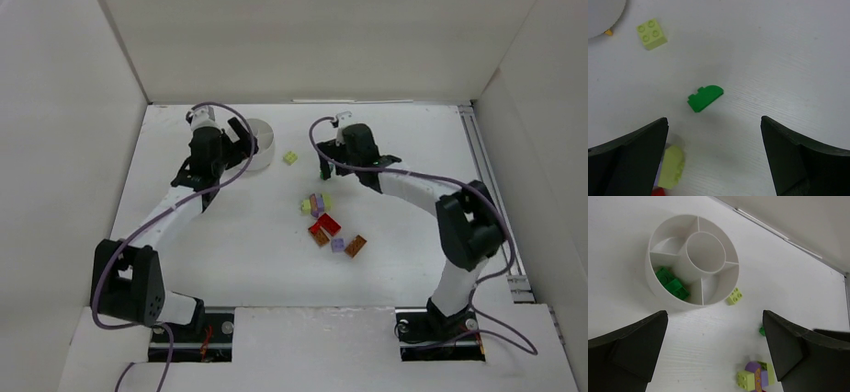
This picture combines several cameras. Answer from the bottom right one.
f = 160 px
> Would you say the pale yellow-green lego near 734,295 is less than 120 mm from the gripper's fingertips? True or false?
False.
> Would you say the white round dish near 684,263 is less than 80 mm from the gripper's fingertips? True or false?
False.
